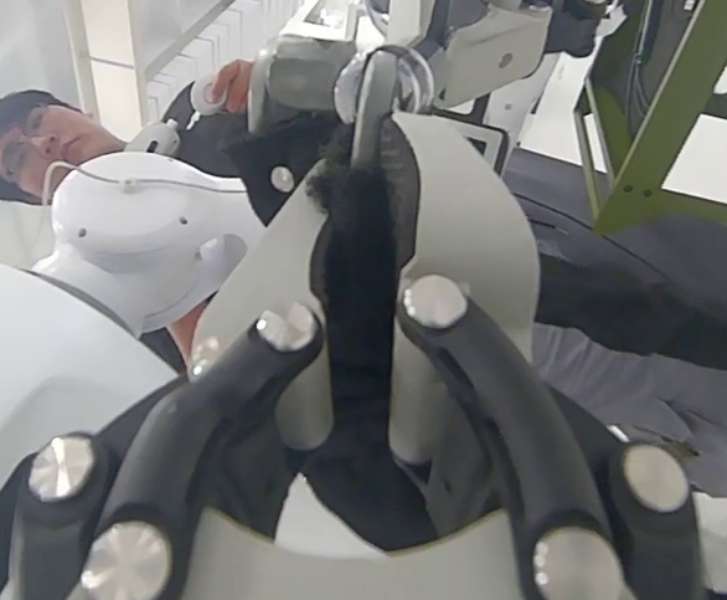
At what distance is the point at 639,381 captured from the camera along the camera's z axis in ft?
3.36

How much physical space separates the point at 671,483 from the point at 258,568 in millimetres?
51

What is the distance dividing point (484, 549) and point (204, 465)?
35mm

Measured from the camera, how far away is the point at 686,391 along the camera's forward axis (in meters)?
1.00

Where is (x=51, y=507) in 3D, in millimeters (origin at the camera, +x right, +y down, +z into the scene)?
(-39, 26, 80)

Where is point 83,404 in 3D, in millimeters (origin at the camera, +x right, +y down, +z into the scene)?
(-140, 52, 310)

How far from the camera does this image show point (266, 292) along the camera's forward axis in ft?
0.35

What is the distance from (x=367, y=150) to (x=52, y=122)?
0.91m

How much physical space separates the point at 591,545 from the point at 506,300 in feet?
0.15

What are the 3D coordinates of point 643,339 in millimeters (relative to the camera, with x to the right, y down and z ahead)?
(431, 61, 945)

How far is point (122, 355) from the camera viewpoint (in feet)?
1.11

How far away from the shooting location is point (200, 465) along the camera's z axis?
0.263 feet

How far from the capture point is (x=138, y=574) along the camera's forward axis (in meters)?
0.07

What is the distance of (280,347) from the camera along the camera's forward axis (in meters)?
0.10

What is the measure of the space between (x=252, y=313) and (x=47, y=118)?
3.089 feet

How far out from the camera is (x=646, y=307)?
3.008 ft

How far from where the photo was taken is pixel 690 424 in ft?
3.38
